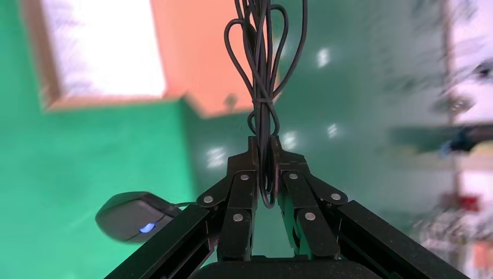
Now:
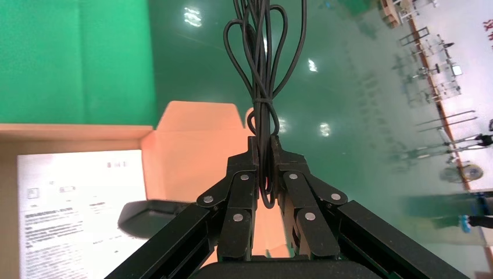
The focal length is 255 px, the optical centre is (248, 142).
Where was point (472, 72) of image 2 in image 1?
out of view
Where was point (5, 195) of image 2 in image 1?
out of view
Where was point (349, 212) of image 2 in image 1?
on the gripper
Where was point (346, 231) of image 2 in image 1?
on the gripper
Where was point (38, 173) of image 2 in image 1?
out of view
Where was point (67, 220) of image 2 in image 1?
out of view
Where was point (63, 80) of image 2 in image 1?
out of view
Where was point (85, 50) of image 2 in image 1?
out of view
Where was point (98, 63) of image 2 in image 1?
out of view
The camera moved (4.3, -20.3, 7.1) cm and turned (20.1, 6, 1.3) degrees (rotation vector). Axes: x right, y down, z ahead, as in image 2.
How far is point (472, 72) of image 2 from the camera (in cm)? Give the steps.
In image 1: out of view, so can't triangulate
Depth by eye ≈ 346.5 cm
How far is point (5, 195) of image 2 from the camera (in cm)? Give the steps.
In image 1: out of view, so can't triangulate
Depth by eye ≈ 29.0 cm
